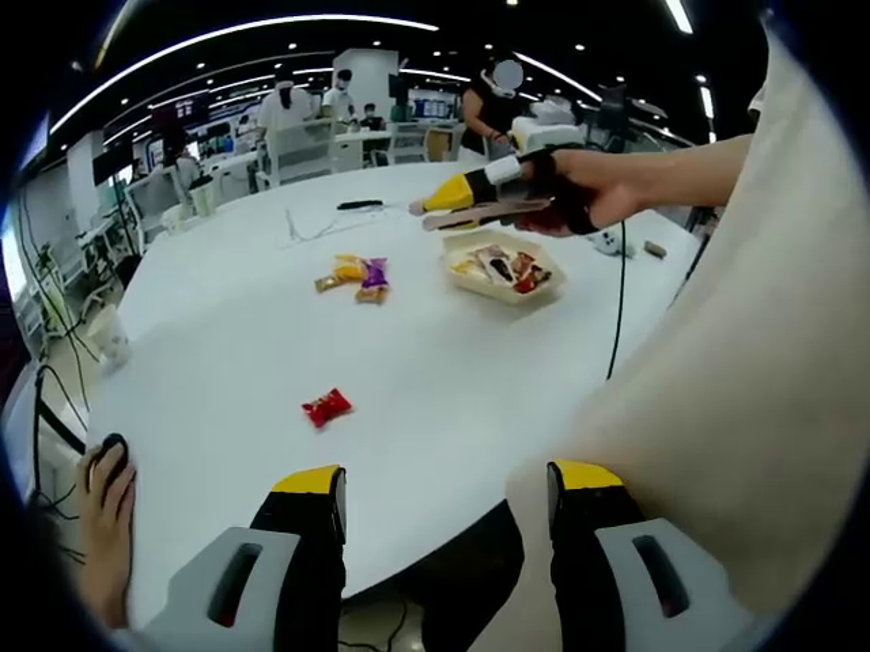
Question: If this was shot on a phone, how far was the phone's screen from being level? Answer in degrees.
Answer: 47°

